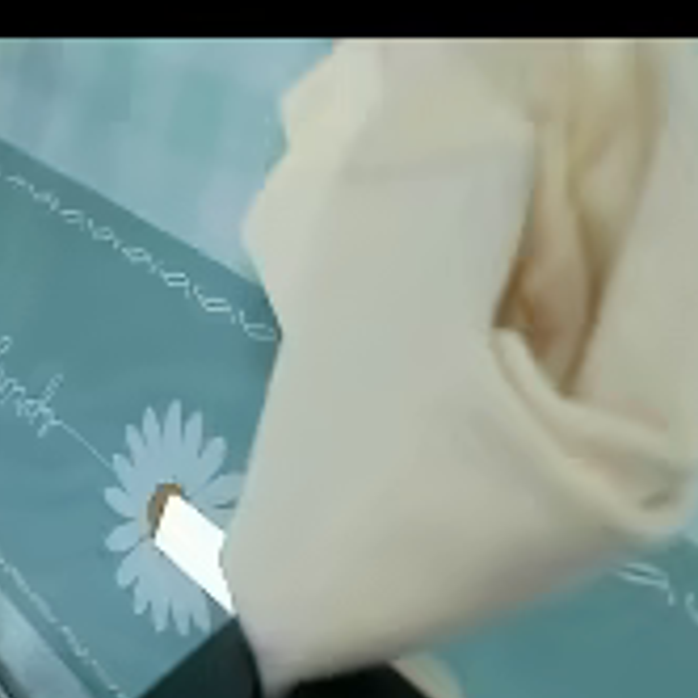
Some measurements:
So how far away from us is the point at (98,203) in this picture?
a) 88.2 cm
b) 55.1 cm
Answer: b) 55.1 cm
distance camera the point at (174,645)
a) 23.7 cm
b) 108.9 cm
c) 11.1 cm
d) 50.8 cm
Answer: d) 50.8 cm
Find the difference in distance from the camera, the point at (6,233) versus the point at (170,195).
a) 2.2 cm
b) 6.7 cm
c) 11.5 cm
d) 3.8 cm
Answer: c) 11.5 cm
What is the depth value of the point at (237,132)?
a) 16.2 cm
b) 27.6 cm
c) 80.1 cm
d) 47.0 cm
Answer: d) 47.0 cm
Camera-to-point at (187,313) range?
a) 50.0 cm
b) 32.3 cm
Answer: a) 50.0 cm
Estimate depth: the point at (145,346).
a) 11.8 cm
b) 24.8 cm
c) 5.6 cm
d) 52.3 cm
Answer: d) 52.3 cm
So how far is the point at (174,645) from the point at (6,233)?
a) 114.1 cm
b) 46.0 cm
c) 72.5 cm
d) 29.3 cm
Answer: d) 29.3 cm
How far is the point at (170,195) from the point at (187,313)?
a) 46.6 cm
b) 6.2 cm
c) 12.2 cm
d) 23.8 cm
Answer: b) 6.2 cm
